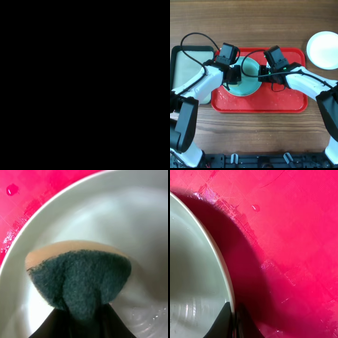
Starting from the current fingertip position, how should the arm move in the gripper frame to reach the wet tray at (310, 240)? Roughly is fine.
4 cm to the right, 4 cm up, 1 cm forward

